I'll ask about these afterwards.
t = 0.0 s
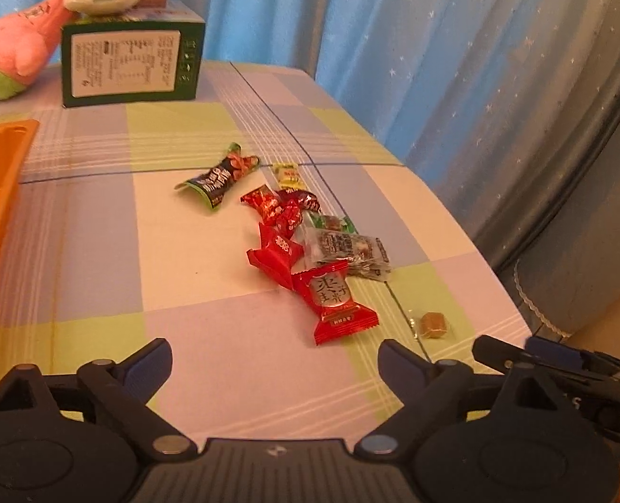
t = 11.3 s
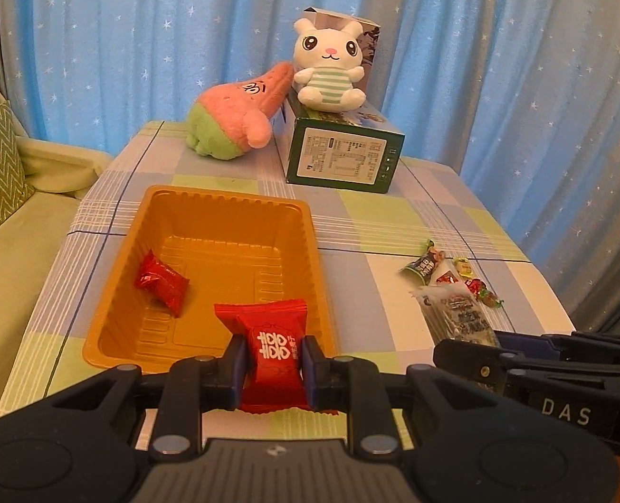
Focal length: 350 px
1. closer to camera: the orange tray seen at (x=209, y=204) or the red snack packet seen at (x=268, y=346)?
The red snack packet.
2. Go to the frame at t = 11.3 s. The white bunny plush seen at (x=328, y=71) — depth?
Approximately 55.5 centimeters.
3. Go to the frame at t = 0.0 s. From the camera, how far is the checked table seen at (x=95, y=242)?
Approximately 26.5 centimeters.
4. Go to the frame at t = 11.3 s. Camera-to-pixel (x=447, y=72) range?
Approximately 81.0 centimeters.
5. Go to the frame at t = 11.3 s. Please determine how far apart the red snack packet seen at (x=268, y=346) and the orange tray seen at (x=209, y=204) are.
Approximately 34.3 centimeters.
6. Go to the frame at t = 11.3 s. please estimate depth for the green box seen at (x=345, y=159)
Approximately 62.2 centimeters.
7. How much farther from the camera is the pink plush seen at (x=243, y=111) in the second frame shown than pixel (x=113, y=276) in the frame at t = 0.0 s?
35.3 centimeters.
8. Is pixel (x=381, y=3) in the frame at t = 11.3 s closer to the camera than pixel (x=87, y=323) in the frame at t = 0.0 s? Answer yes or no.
No.
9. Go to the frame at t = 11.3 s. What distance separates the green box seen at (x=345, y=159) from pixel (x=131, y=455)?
Approximately 61.4 centimeters.
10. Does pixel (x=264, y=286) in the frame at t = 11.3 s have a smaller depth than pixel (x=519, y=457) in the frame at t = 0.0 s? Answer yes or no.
No.
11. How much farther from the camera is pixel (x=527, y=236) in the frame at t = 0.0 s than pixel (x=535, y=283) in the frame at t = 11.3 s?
63.0 centimeters.
